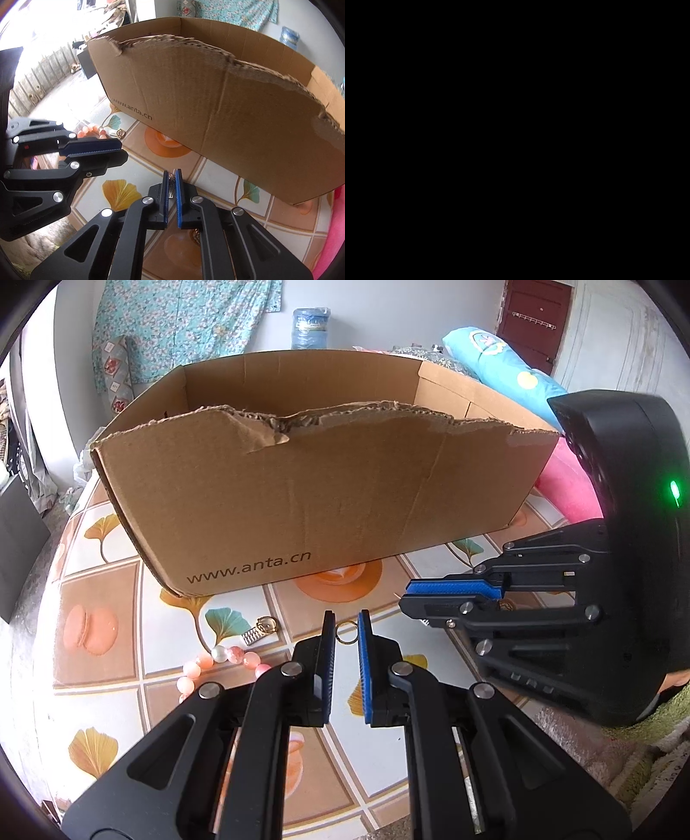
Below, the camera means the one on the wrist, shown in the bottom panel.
Please report the distance between the lens and the point at (x=507, y=489). 17.8 cm.
What's the distance to the point at (x=472, y=680) from the camera position? 13.4 cm.
Would the gold-faced watch located at (x=259, y=629) be farther from the viewpoint than the pink cushion located at (x=565, y=486)? No.
Checking: how far is the point at (x=470, y=493) from my camera right now? 16.5 cm.
